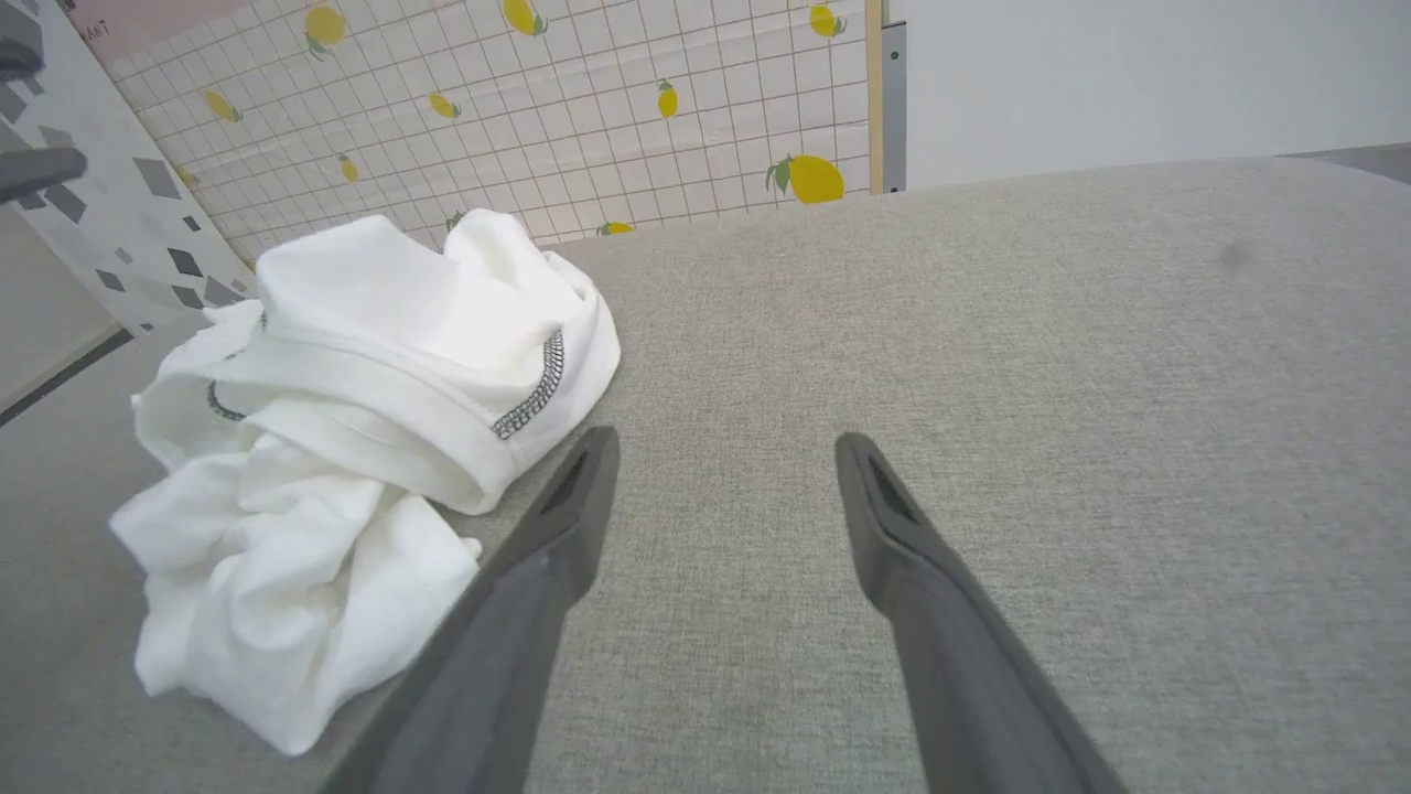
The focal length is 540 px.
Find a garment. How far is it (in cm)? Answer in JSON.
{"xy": [365, 298], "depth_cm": 18.2}
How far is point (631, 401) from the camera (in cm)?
23.0
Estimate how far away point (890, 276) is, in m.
0.271
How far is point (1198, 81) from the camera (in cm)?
81.8
